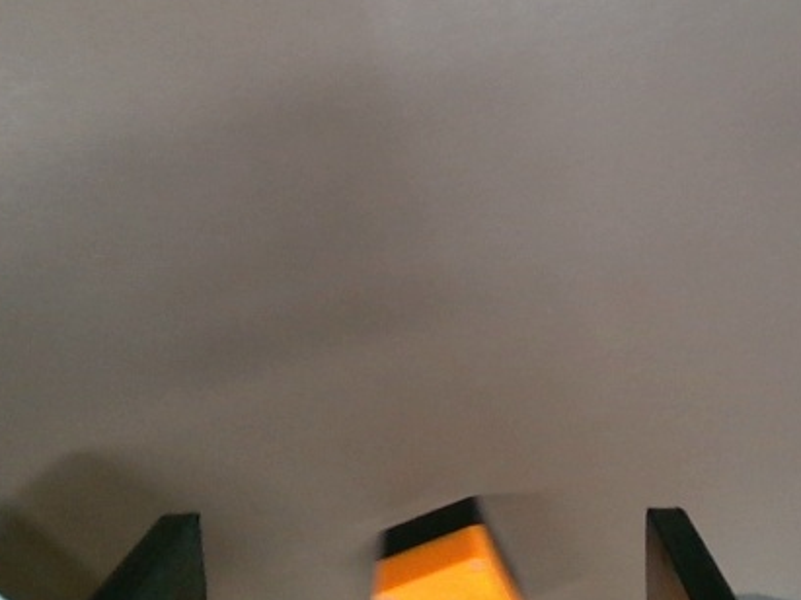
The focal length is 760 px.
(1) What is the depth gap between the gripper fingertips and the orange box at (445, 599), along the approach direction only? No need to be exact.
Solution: 11 in along the approach axis.
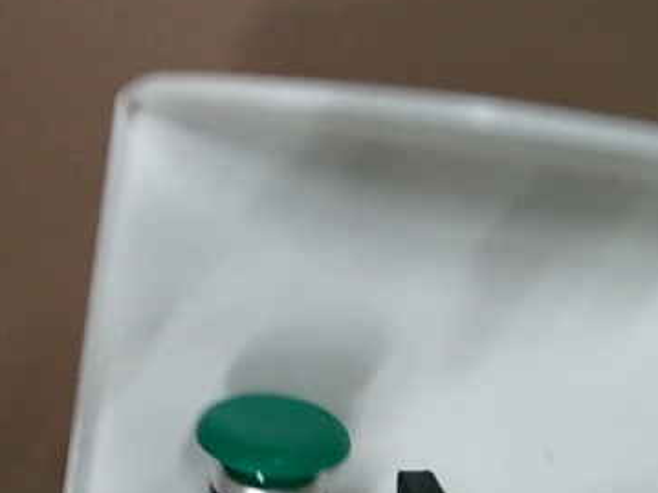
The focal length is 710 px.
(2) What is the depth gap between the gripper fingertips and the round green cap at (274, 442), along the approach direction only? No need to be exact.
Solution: 2 in along the approach axis.
